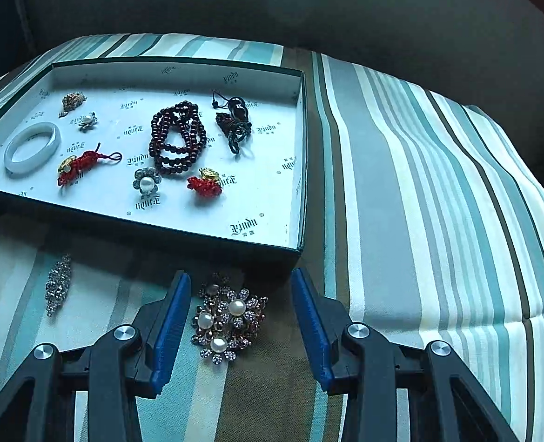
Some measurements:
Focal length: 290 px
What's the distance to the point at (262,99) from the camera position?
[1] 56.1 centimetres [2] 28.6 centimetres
[2]
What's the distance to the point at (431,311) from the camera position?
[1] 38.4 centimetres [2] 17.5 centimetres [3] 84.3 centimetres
[2]
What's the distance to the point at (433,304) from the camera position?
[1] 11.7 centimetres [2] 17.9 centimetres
[2]
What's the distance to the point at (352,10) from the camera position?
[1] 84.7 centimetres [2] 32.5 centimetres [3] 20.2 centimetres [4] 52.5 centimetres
[4]
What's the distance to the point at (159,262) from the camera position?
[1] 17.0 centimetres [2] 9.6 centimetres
[1]
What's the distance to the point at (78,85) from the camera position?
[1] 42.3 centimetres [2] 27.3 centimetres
[2]
